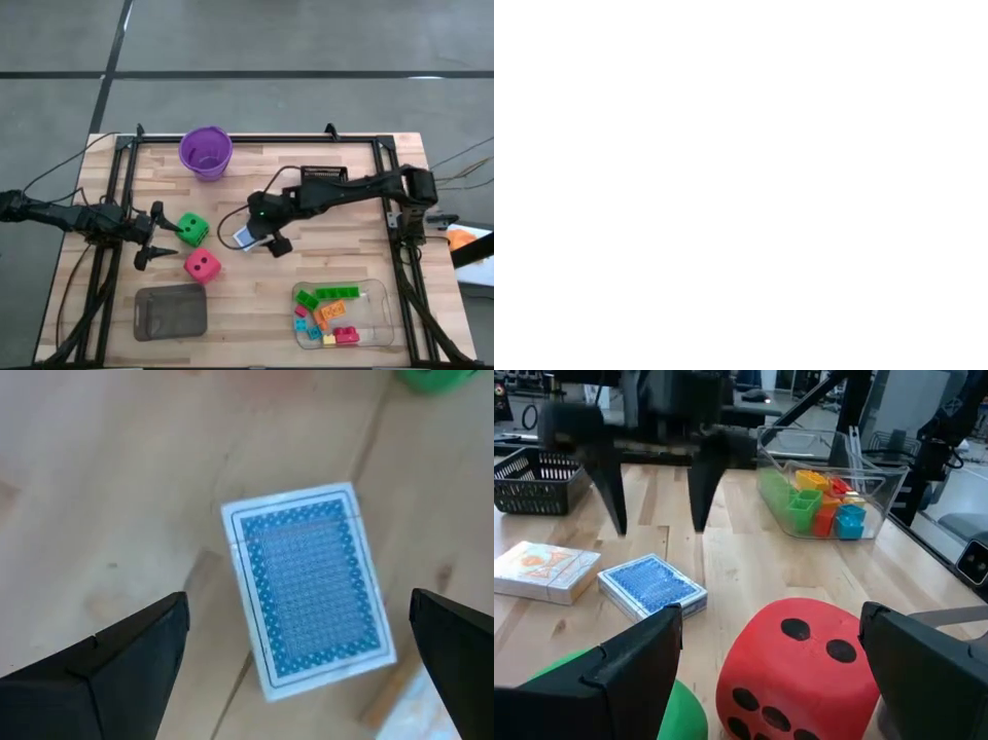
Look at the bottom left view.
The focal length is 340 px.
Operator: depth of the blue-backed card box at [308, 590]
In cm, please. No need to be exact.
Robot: Approx. 15 cm.
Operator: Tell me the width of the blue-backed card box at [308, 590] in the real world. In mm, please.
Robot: Approx. 64 mm.
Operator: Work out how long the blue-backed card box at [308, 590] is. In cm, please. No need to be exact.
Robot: Approx. 9 cm.
